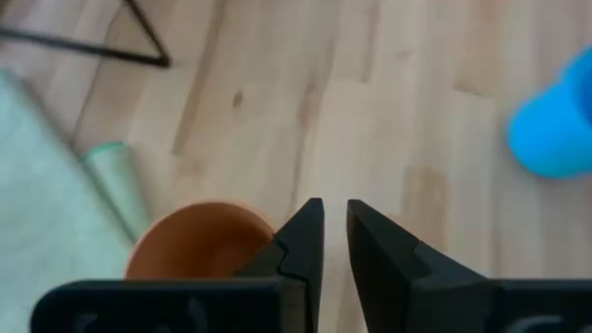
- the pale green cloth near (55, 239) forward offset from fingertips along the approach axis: 12 centimeters
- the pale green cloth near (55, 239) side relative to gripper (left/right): left
